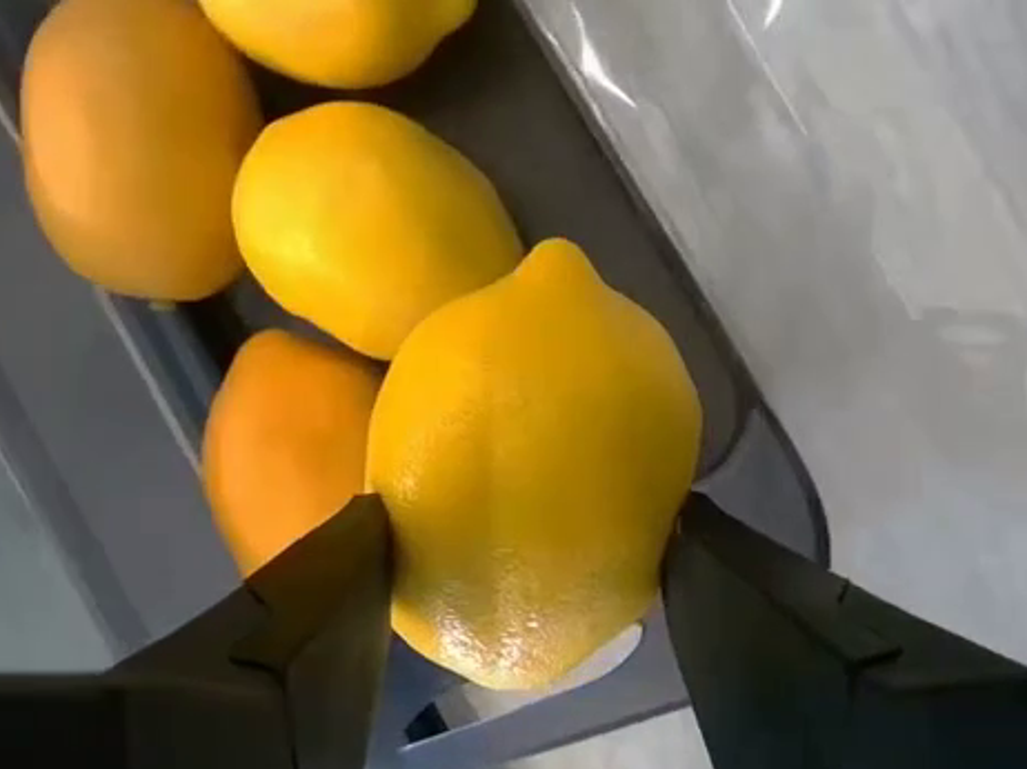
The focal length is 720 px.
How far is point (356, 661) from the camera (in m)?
0.081
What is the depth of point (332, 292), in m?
0.145
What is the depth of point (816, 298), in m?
0.153
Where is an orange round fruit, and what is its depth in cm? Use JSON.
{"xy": [290, 418], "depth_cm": 15.0}
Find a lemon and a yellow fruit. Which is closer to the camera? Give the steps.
Lemon: pixel (374, 225), depth: about 13.8 cm
Yellow fruit: pixel (536, 418), depth: about 9.3 cm
Compare the depths: 9.3 < 13.8
Closer: yellow fruit
